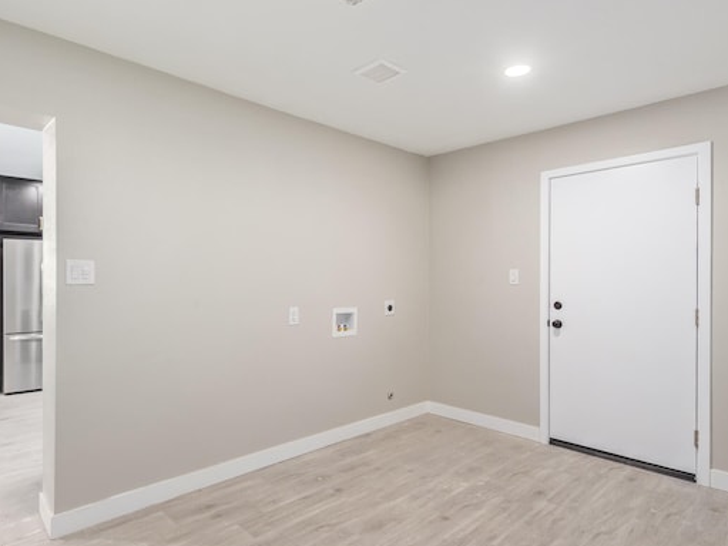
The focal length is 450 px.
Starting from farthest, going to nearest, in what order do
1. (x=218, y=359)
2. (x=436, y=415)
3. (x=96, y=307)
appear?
1. (x=436, y=415)
2. (x=218, y=359)
3. (x=96, y=307)

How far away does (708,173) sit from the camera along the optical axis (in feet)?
9.53

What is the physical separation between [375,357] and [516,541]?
1943mm

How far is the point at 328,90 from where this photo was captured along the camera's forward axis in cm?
292

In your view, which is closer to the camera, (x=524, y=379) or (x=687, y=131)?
(x=687, y=131)

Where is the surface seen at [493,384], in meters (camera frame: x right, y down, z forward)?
(1.14, 0.98, 3.97)

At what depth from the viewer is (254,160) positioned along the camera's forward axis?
3122 millimetres

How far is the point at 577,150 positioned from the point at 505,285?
120 centimetres

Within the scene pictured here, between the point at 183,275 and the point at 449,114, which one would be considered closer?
the point at 183,275

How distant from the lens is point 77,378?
2.34 metres

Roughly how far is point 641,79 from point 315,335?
2.72m

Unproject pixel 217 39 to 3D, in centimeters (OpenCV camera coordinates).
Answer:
(-74, -118, 230)

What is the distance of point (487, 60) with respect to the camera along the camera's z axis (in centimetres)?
253

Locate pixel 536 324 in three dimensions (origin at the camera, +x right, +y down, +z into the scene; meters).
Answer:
(1.41, 0.42, 3.71)

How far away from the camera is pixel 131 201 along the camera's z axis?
2.55 metres

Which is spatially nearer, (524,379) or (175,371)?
(175,371)

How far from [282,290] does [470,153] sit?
85.5 inches

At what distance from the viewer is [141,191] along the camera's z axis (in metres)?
2.59

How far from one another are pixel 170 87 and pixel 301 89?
2.56 ft

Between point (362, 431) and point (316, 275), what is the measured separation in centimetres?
139

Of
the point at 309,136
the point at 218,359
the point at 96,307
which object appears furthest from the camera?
the point at 309,136

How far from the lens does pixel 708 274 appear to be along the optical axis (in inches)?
114

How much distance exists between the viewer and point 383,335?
13.4 ft
